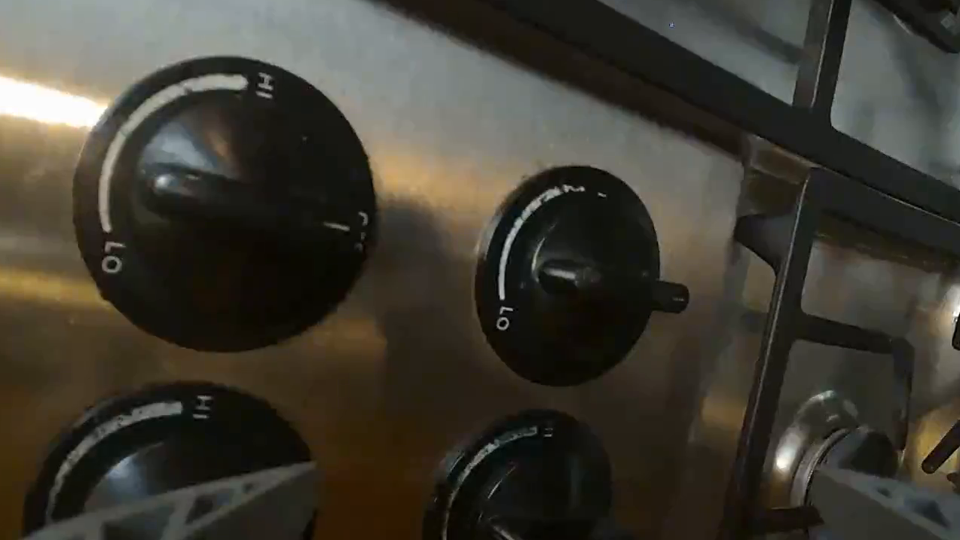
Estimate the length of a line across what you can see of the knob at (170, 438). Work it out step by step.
Actual span ≈ 5.4 cm
Opposite edges: (39, 472), (276, 412)
Span in the image = √((276 − 39)² + (472 − 412)²) = 244 px
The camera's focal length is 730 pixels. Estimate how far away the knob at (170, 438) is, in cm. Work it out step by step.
Distance from the camera = focal length × actual span / span in the image = 730 × 5.4 / 244 = 16.2 cm
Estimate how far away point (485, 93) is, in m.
0.204
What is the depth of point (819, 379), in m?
0.314
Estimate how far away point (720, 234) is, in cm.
26.6
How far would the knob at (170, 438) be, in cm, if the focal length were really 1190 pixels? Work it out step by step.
Distance from the camera = focal length × actual span / span in the image = 1190 × 5.4 / 244 = 26.3 cm
